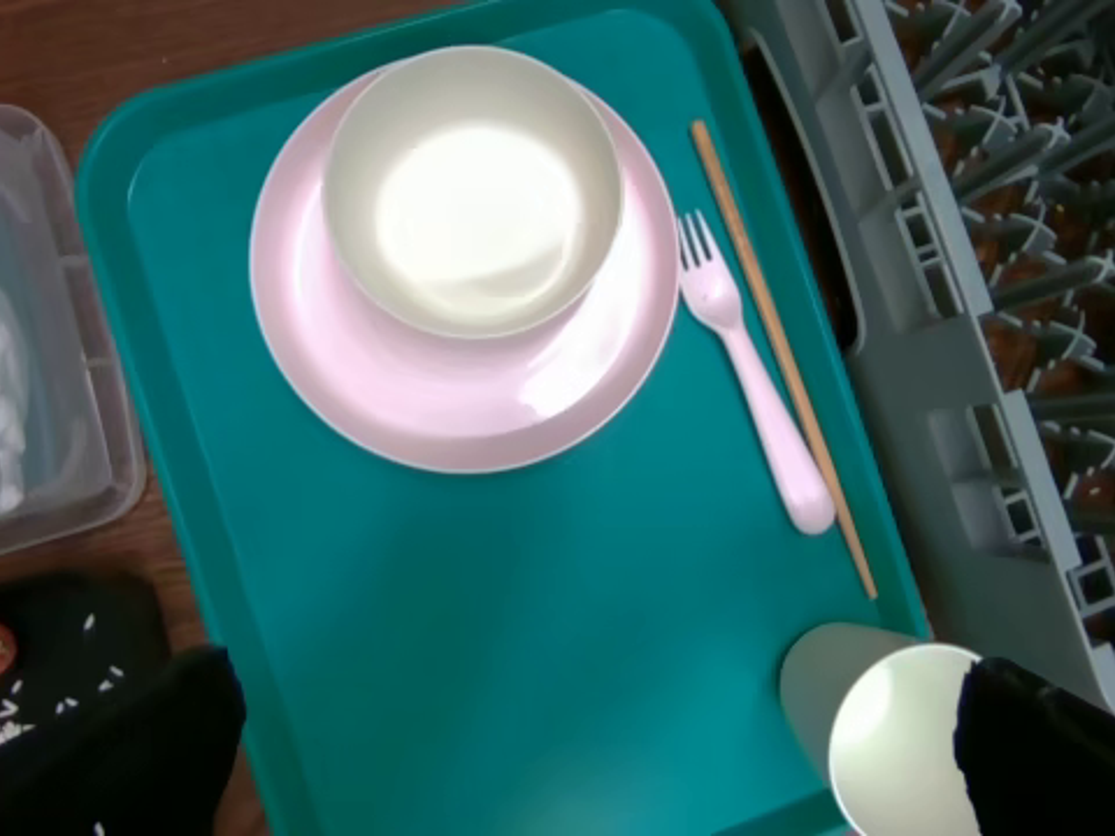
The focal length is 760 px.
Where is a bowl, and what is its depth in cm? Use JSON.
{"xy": [472, 198], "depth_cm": 34.4}
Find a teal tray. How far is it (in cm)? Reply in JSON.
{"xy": [509, 635], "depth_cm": 34.3}
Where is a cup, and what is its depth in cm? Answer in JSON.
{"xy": [869, 683], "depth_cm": 27.2}
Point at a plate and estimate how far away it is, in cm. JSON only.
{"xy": [456, 405], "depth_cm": 34.0}
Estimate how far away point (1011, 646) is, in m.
0.306
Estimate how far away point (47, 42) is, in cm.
34.0
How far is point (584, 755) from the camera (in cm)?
34.4
